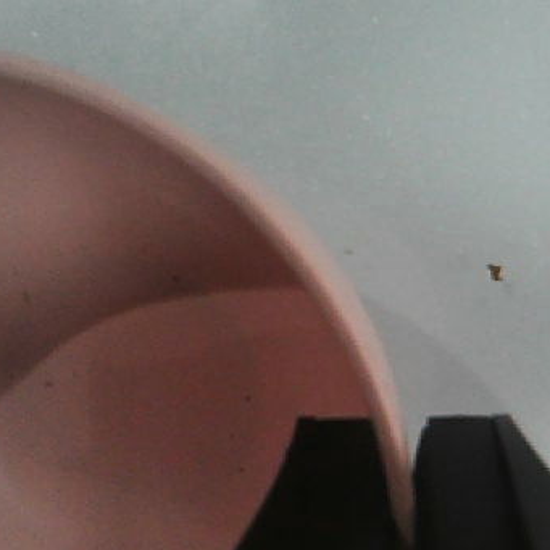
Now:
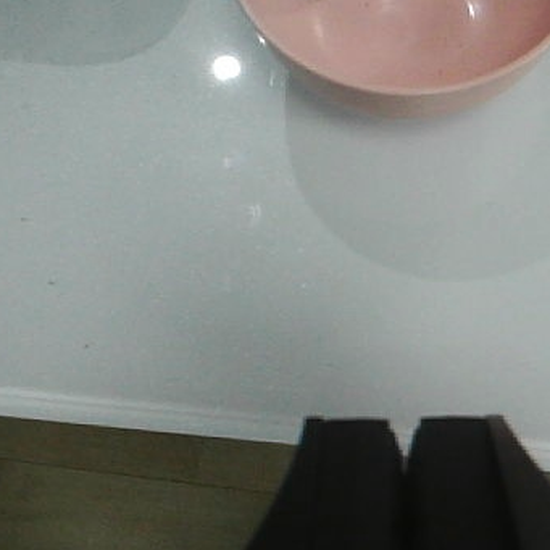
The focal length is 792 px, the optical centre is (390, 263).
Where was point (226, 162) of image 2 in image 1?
out of view
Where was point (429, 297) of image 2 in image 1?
out of view
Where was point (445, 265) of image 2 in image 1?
out of view
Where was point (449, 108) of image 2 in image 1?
out of view
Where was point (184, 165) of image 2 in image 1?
out of view
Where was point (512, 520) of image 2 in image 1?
on the gripper
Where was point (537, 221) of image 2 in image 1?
out of view
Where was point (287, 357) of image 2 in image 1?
out of view
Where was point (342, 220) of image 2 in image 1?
out of view
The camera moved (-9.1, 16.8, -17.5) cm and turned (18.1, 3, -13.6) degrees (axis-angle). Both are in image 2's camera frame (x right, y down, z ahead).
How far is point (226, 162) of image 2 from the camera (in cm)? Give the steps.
Same point in image 1: out of view, so can't triangulate
Depth ≈ 32.5 cm
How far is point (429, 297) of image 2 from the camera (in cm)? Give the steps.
Same point in image 1: out of view, so can't triangulate
Depth ≈ 30.7 cm
